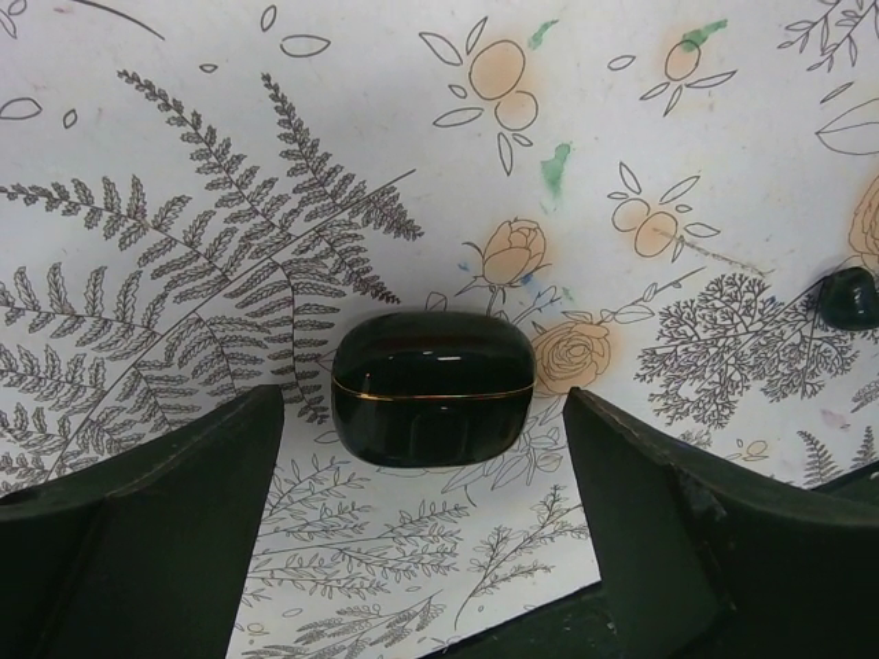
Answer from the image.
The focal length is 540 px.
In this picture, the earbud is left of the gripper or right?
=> right
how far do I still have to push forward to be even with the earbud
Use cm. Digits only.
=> 2.3
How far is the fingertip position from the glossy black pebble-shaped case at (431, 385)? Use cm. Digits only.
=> 1.9
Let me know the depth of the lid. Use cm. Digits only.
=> 13.0
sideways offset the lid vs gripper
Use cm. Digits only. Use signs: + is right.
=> -0.3
